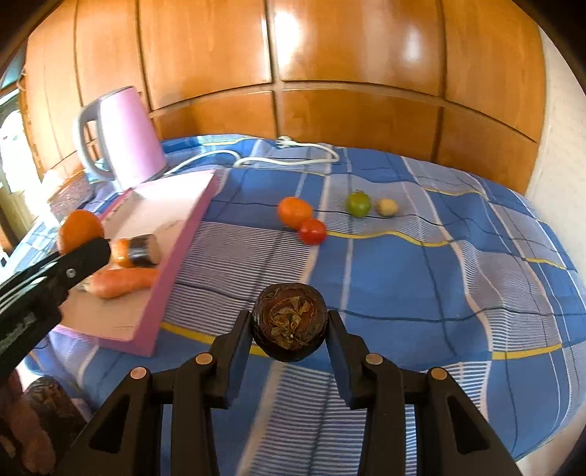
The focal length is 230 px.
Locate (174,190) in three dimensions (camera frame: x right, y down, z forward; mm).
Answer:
(-199, -115, 349)

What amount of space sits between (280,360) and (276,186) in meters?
0.281

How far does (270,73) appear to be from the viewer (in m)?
0.385

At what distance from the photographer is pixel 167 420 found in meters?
0.111

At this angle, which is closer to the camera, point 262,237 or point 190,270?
point 190,270

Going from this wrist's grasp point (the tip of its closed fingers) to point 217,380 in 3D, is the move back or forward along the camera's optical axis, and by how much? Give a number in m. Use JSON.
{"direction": "back", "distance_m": 0.061}

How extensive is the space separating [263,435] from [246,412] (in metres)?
0.020

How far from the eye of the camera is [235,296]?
19.4 cm

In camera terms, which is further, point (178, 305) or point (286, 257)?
point (286, 257)

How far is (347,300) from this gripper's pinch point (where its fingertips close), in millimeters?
74

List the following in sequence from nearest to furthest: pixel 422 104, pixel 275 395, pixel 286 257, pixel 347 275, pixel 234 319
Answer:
1. pixel 275 395
2. pixel 234 319
3. pixel 347 275
4. pixel 286 257
5. pixel 422 104

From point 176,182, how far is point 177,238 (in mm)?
190

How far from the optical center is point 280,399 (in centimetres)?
12.6

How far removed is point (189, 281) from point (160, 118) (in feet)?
1.900

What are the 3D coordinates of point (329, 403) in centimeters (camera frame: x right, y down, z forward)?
(2.7, 9.6, 12.2)

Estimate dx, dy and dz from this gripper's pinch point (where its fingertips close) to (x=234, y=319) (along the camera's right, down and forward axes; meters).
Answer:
(-0.045, 0.015, 0.047)

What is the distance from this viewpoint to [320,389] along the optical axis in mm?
131

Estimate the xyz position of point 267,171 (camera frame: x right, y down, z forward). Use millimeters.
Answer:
(-36, -144, 365)

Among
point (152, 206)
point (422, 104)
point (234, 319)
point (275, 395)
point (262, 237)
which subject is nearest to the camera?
point (275, 395)

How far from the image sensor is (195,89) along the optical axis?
1.391 feet

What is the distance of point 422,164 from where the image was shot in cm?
40.8

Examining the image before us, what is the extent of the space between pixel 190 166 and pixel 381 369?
0.513m

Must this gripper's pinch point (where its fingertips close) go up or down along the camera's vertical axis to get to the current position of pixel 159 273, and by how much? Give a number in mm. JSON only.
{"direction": "up", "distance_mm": 21}

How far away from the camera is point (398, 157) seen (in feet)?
1.382

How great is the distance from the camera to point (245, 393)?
13.0 cm

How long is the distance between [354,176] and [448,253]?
204mm

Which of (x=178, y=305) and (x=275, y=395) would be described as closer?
(x=275, y=395)
